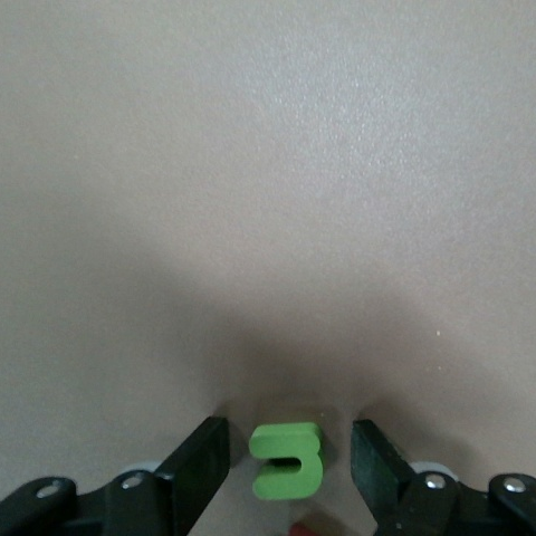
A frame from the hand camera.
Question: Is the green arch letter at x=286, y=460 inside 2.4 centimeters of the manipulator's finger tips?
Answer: yes

